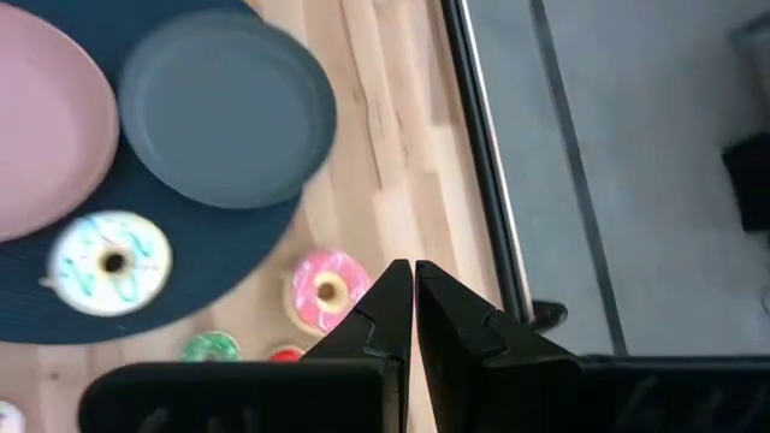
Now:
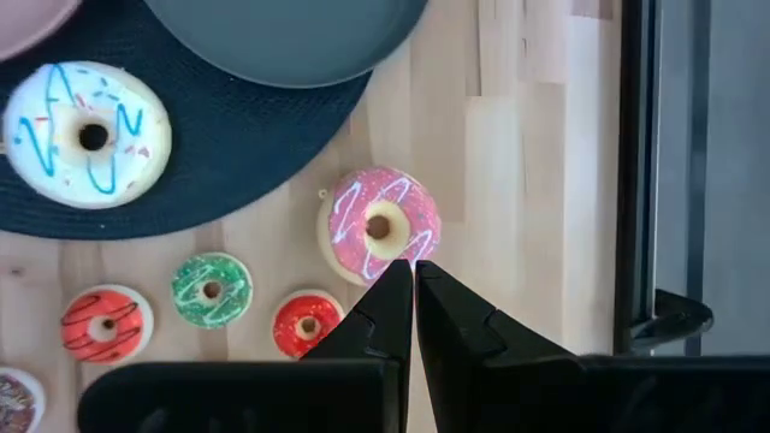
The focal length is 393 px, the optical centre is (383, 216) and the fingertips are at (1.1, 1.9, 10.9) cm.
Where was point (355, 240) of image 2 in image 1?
[311, 303]
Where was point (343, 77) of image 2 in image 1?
[283, 196]
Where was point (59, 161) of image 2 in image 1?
[95, 284]
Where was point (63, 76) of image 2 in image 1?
[94, 225]
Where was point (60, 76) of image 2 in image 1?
[92, 225]
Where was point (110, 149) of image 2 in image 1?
[131, 270]
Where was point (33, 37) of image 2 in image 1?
[68, 201]
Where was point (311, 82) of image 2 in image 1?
[262, 202]
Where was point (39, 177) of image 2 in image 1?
[81, 298]
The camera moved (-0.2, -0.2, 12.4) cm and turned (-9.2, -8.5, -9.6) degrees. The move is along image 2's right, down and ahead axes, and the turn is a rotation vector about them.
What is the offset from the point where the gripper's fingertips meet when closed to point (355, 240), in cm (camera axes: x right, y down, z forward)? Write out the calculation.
In image 1: (311, 303)
Lens distortion: small
Without the rotation = (311, 303) rotated by (9.2, 8.5, 9.6) degrees = (363, 230)
Disparity in y = 230 - 240 = -10 px
Pixels from centre = 230 - 216 = 14 px
Depth = (focal length * move down - pixels from centre * move ahead) / disparity = (393 * (-0.2) - 14 * 12.4) / (-10) = (-78.6 - 173.6) / (-10) = -252.2 / (-10) = 25.2 cm
Right of the camera = (x - centre x) * depth / focal length = (355 - 383) * 25.2 / 393 = -1.8 cm
Down from the camera = (y - centre y) * depth / focal length = (240 - 216) * 25.2 / 393 = 1.5 cm
Offset = (right, down, depth) - fingertips = (-1.8, 1.5, 25.2) - (1.1, 1.9, 10.9) = (-2.9, -0.4, 14.3) cm
If I closed now, would that point be between the fingertips? no
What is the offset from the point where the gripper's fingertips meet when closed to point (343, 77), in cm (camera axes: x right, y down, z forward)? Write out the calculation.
In image 1: (283, 196)
Lens distortion: small
Without the rotation = (283, 196) rotated by (9.2, 8.5, 9.6) degrees = (351, 121)
Disparity in y = 121 - 77 = 44 px
Pixels from centre = 121 - 216 = -95 px
Depth = (focal length * move down - pixels from centre * move ahead) / disparity = (393 * (-0.2) - (-95) * 12.4) / 44 = (-78.6 - (-1178)) / 44 = 1099.4 / 44 = 25.0 cm
Right of the camera = (x - centre x) * depth / focal length = (343 - 383) * 25.0 / 393 = -2.5 cm
Down from the camera = (y - centre y) * depth / focal length = (77 - 216) * 25.0 / 393 = -8.8 cm
Offset = (right, down, depth) - fingertips = (-2.5, -8.8, 25.0) - (1.1, 1.9, 10.9) = (-3.6, -10.7, 14.1) cm
If I closed now, would that point be between the fingertips? no
